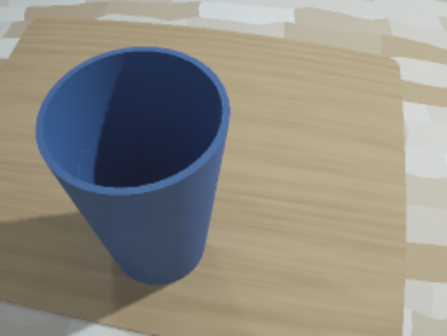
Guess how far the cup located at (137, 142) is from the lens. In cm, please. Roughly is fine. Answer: About 26 cm
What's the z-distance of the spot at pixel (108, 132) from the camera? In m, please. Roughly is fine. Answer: About 0.24 m
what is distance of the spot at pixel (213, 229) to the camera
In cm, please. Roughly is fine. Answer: About 29 cm
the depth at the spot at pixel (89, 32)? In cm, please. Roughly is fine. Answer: About 39 cm
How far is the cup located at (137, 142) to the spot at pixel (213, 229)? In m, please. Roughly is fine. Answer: About 0.07 m
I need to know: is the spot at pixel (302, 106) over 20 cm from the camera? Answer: Yep
